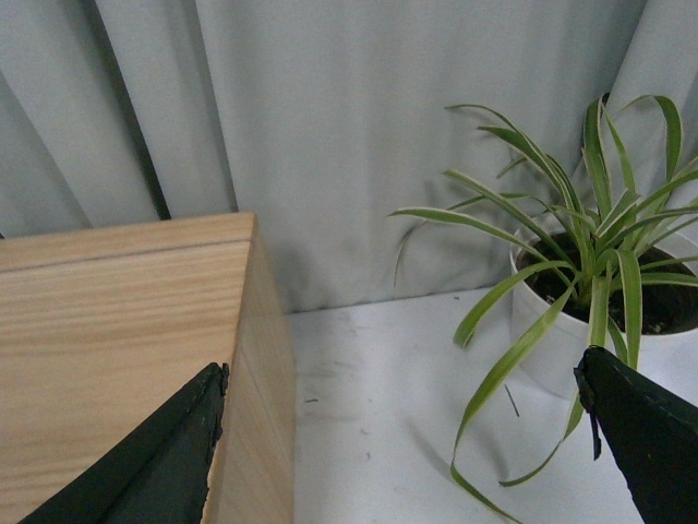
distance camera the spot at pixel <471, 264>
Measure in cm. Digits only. 52.9
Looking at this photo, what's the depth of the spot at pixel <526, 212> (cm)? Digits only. 46.2
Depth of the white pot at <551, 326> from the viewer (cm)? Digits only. 38.3
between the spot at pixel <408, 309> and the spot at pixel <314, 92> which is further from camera spot at pixel <408, 309>
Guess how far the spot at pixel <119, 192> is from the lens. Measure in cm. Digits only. 38.5
